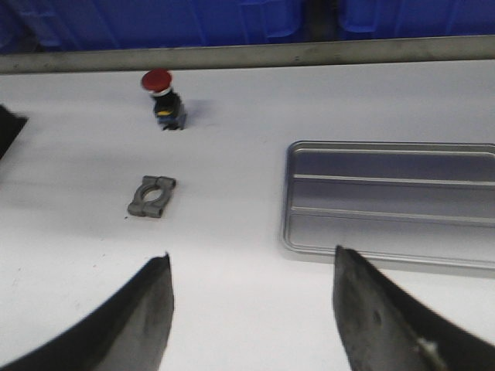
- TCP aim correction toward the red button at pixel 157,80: Left 111mm; up 18mm
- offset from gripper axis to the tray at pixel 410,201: Right 165mm; down 91mm
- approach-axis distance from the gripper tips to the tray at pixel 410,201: 264mm
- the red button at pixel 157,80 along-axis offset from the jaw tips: 371mm
